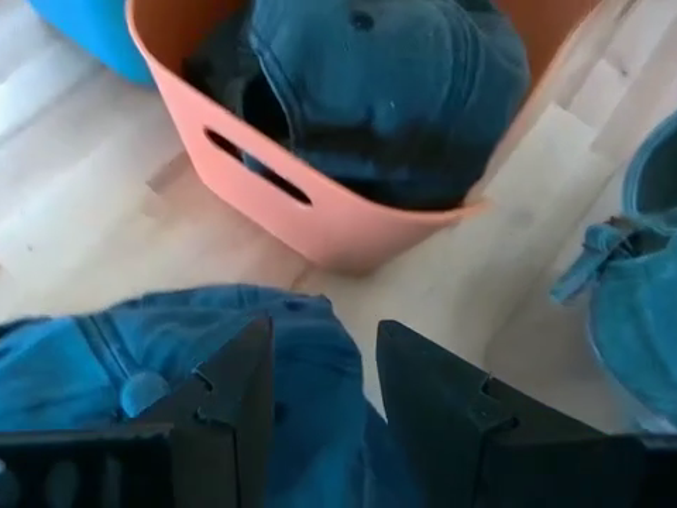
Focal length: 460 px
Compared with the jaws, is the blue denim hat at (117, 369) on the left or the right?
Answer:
It's left for the blue denim hat at (117, 369).
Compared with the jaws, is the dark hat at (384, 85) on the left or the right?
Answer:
It's right for the dark hat at (384, 85).
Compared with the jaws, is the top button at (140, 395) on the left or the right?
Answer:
It's left for the top button at (140, 395).
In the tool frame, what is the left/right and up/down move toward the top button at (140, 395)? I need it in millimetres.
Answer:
Shift 66 millimetres to the left and 50 millimetres down.
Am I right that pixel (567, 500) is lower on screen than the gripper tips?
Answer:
Yes.
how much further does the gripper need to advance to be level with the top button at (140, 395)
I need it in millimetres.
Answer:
About 44 millimetres along the axis.
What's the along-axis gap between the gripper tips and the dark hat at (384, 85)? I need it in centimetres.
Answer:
9.7 centimetres in the pointing direction.
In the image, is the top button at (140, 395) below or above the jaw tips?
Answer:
In the image, the top button at (140, 395) is below the jaw tips.
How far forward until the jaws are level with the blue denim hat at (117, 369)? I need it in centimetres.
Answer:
Roughly 5.4 centimetres.
